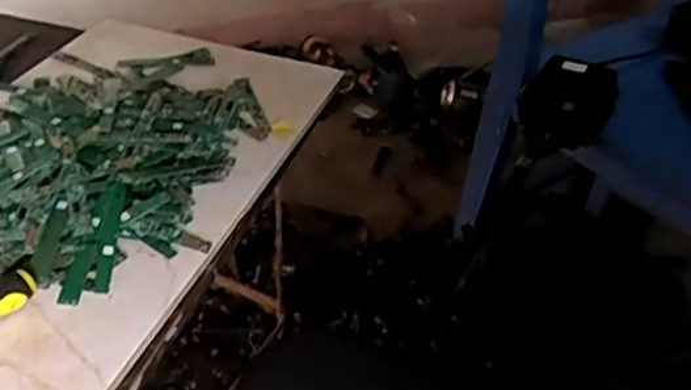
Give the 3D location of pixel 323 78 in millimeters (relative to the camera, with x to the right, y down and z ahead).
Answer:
(-22, -116, 730)

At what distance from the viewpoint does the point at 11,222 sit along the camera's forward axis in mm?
529

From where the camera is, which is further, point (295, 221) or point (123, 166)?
point (295, 221)

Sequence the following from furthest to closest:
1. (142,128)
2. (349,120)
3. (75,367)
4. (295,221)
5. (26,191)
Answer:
(349,120) > (295,221) > (142,128) > (26,191) > (75,367)

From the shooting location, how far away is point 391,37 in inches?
54.88

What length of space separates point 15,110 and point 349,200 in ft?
2.100

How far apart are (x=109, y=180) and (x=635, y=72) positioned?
0.517 metres

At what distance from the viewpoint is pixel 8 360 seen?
0.459 metres

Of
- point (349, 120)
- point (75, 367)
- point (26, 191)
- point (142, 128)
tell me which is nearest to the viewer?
point (75, 367)

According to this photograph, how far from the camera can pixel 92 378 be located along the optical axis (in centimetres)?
45.2

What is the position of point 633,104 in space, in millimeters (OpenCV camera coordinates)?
(278, -87, 712)

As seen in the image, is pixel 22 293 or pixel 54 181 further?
pixel 54 181

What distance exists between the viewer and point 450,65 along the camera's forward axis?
1.290 m

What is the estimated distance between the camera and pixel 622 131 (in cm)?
69.3

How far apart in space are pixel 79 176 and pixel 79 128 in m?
0.057

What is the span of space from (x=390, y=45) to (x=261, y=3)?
0.292m

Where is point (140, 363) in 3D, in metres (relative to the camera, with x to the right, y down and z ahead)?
(-0.133, 0.109, 0.476)

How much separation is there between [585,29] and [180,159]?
3.102 ft

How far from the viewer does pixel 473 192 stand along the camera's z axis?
0.906 metres

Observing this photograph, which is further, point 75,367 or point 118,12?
point 118,12

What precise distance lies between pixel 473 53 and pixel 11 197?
3.025 feet

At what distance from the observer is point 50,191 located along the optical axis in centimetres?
54.0

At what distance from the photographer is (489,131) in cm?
87.3
